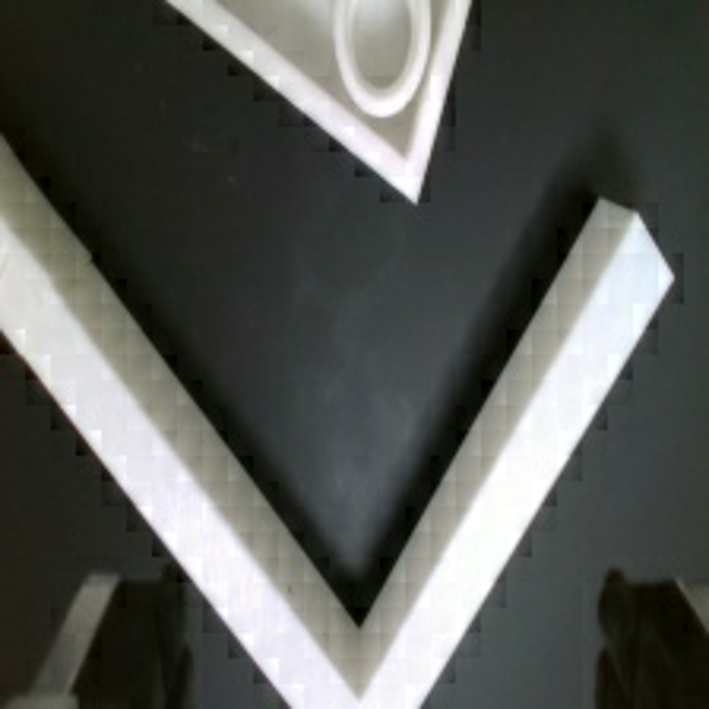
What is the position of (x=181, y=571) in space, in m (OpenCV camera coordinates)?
(-0.082, 0.058, 0.231)

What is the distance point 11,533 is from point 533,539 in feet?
0.784

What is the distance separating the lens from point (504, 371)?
0.693 feet

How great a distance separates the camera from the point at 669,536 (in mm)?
228

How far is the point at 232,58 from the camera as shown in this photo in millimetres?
199

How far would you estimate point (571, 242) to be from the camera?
0.208 meters

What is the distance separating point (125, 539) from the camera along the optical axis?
230 millimetres

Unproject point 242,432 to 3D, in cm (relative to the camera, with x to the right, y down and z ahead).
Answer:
(-5.2, 2.1, 22.3)

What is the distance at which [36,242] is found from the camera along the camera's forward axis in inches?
7.39

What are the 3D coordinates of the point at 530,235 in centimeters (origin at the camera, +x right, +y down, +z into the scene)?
(7.1, -2.6, 20.8)

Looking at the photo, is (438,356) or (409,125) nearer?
(409,125)

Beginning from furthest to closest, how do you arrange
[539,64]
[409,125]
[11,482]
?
1. [11,482]
2. [539,64]
3. [409,125]

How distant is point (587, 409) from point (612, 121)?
6.7 cm

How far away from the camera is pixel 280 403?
0.724 feet

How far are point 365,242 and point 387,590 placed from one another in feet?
0.281

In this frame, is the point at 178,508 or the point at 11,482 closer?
the point at 178,508

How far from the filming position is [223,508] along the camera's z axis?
0.642 feet

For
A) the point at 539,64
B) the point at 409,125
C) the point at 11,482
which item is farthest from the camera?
the point at 11,482

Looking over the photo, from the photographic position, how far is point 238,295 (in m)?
0.214

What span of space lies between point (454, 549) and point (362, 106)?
3.98 inches

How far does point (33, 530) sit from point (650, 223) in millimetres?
280
